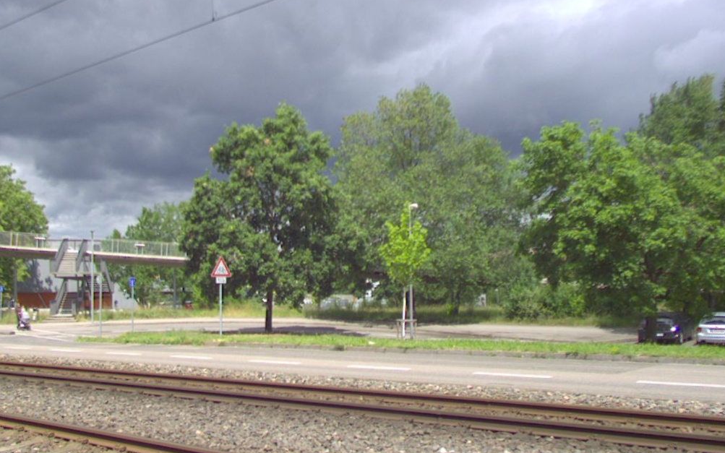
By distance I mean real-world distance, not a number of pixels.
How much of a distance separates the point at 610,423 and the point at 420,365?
837 cm

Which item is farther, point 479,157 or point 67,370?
point 479,157

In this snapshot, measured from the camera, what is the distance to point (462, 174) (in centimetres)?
4607

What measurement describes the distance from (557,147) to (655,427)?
1506cm

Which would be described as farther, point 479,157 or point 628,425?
point 479,157

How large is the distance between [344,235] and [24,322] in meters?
20.4

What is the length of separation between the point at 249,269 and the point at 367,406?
85.8ft

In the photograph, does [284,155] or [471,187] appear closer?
[284,155]

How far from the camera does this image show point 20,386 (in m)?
11.4

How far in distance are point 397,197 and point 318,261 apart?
803cm

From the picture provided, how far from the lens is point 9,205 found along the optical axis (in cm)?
7605

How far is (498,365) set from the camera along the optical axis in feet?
54.7

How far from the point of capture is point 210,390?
11.3 m

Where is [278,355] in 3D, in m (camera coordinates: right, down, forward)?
(-2.38, 3.56, 20.12)

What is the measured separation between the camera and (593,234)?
21.1m

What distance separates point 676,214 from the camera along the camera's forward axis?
21875 millimetres

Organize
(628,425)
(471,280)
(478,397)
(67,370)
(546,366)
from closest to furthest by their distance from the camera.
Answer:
1. (628,425)
2. (478,397)
3. (67,370)
4. (546,366)
5. (471,280)

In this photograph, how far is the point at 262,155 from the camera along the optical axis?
35660 millimetres

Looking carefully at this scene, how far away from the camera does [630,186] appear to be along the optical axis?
20840mm

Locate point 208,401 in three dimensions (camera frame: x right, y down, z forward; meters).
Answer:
(-2.10, 2.32, 9.54)

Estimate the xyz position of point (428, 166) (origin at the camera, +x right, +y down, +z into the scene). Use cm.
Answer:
(377, -339, 4440)

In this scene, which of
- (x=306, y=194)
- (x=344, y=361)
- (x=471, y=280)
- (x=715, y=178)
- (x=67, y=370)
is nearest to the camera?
(x=67, y=370)

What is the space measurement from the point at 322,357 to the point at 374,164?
89.7 ft
